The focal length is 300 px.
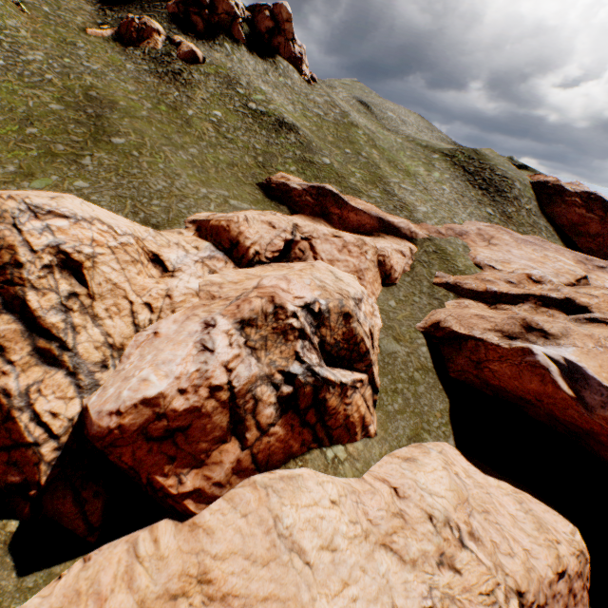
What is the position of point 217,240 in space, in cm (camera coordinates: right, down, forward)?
(-651, -473, 2275)

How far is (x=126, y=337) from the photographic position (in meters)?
15.8

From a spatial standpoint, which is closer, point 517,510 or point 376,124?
point 517,510

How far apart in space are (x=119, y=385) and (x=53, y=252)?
6.83m

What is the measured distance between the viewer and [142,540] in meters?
11.5

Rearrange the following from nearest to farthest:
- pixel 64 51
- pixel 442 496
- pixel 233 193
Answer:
pixel 442 496, pixel 233 193, pixel 64 51

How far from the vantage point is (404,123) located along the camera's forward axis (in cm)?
7362

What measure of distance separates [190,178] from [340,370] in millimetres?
22897

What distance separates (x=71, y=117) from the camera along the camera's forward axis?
28.1 meters

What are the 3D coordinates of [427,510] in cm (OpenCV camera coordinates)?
(569, 948, 1395)

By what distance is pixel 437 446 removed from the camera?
61.6ft

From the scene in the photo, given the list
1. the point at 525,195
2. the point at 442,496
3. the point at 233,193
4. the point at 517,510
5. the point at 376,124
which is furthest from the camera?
the point at 376,124

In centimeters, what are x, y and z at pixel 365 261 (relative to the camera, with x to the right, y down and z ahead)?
(536, -370, 2658)

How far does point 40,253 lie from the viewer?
43.8 feet

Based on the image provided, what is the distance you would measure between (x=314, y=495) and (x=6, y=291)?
50.6ft

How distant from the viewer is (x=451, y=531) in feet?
44.5

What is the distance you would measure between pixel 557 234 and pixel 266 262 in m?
52.7

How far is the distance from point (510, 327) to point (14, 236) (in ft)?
97.5

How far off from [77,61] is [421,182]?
45.5 meters

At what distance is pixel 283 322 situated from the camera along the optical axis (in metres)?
15.5

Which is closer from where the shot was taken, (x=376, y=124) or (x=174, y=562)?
(x=174, y=562)

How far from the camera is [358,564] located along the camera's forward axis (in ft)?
39.8

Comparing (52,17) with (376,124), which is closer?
(52,17)
